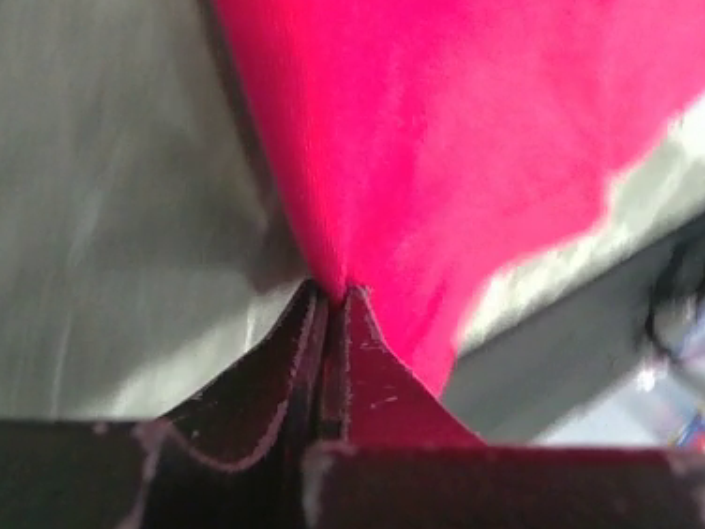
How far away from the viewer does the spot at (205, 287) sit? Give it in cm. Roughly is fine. 14cm
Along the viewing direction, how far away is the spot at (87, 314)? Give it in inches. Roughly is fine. 5in
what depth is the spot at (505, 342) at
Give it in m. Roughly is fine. 0.26m
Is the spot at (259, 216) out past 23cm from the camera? No
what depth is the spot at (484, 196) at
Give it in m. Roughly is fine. 0.18m
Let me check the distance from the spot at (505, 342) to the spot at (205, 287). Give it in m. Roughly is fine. 0.15m
